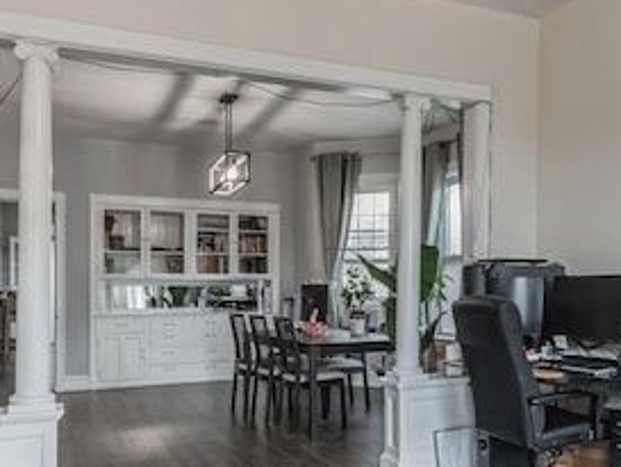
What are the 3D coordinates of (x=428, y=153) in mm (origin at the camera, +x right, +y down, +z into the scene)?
(1292, -836, 7706)

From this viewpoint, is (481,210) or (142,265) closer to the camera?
(481,210)

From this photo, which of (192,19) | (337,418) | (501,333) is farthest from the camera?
(337,418)

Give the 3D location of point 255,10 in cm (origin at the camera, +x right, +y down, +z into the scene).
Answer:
(-28, -121, 418)

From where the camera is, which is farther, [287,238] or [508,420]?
[287,238]

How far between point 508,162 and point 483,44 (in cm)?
78

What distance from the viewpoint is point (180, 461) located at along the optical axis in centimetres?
488

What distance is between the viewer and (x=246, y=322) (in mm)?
7008

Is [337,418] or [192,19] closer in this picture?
[192,19]

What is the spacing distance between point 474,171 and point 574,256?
0.86m

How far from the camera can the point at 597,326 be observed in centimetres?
371

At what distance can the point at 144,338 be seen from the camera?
856 centimetres

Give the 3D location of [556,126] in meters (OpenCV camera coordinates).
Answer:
(1.63, -0.70, 4.67)

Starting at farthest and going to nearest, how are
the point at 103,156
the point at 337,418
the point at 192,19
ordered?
the point at 103,156
the point at 337,418
the point at 192,19

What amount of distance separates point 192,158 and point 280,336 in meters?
3.61

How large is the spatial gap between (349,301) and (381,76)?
4.55m

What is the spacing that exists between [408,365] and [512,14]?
242 centimetres

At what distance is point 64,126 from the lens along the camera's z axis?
8.14 metres

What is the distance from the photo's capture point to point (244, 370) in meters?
6.88

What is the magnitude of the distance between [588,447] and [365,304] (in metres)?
4.85

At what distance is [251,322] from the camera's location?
22.1 feet

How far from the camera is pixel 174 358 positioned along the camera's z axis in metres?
8.64

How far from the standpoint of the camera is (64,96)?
22.5ft
